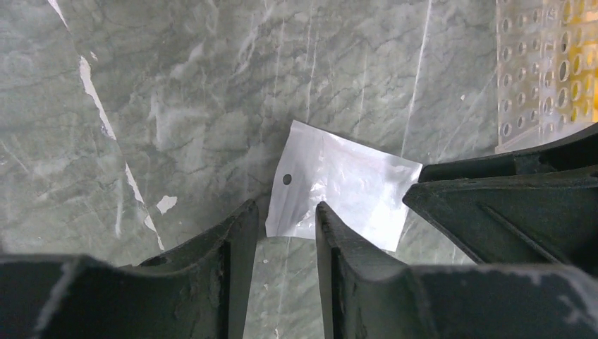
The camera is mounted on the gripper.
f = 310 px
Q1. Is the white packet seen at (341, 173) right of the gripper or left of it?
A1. Right

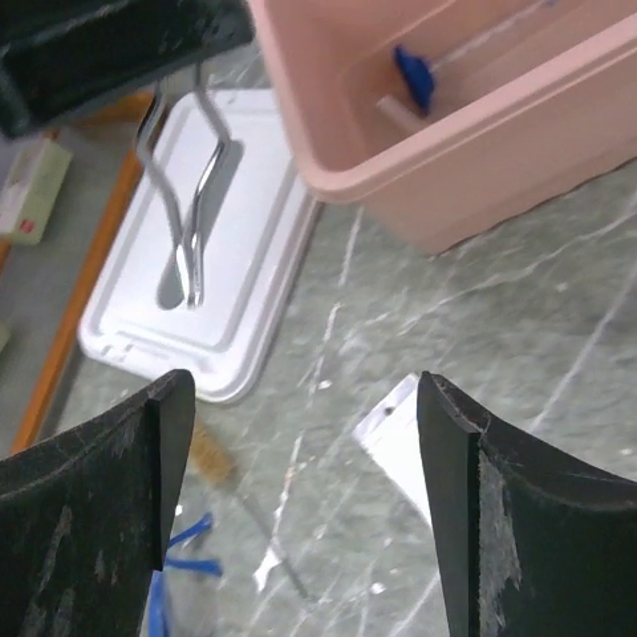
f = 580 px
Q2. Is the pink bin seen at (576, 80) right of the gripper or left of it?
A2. Right

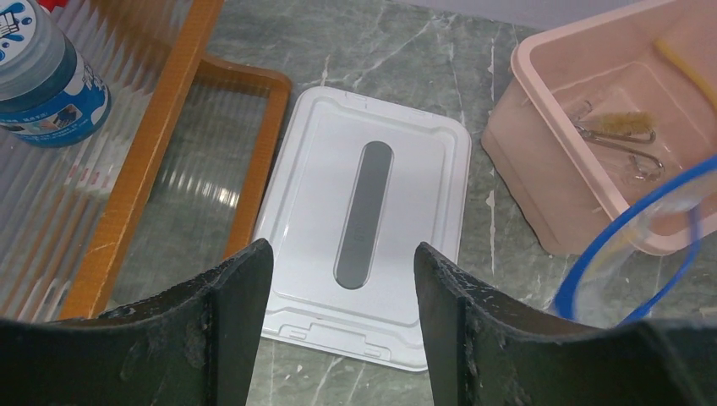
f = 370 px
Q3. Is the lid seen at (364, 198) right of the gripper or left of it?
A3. Right

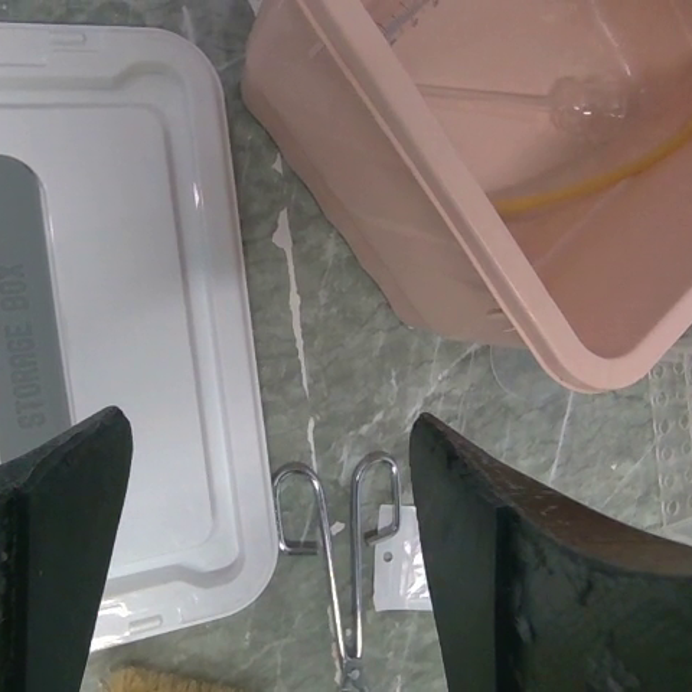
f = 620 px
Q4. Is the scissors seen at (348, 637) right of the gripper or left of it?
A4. Right

